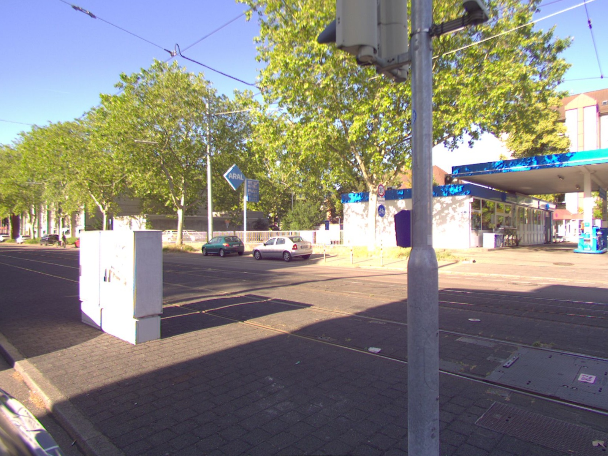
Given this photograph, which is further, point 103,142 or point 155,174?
point 155,174

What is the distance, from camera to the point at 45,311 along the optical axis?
23.4ft

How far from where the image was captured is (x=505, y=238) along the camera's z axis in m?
24.2

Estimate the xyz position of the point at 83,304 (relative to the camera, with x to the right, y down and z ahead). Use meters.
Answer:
(-4.29, 1.46, 7.61)

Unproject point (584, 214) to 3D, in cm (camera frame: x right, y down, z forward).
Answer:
(3474, -164, 4539)

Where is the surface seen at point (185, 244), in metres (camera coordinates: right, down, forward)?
(-11.47, 1.60, 37.41)

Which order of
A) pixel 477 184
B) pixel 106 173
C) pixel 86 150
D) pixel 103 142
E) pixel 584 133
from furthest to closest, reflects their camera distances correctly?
pixel 584 133, pixel 86 150, pixel 106 173, pixel 103 142, pixel 477 184

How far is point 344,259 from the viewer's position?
20957 mm

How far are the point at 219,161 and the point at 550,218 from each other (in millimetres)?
34714

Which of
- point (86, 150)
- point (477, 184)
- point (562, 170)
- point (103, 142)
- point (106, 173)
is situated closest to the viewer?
point (562, 170)

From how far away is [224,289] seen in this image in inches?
368

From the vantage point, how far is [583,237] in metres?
40.6

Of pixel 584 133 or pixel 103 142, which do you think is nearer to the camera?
pixel 103 142

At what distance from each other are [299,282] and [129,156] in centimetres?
2360

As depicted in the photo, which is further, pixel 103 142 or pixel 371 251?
pixel 103 142

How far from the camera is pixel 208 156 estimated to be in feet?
123

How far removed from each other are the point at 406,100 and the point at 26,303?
885cm

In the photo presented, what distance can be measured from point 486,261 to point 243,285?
1277cm

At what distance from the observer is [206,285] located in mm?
10121

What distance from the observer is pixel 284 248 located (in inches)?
843

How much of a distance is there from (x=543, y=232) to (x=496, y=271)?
27.6 m

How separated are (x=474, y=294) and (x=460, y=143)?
14.5 meters

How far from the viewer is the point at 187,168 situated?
110ft
